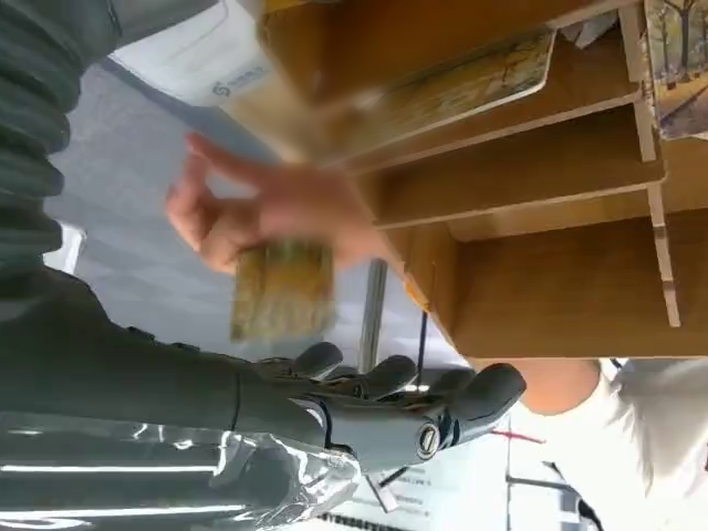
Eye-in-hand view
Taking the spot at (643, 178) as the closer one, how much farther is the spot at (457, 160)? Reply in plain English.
Around 4.2 cm deeper.
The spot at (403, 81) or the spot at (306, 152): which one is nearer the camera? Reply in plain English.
The spot at (403, 81) is nearer the lens.
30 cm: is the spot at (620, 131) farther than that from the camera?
No.
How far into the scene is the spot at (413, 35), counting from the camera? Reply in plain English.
Approximately 12.6 cm.
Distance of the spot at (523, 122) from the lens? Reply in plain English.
Depth: 11.7 cm.
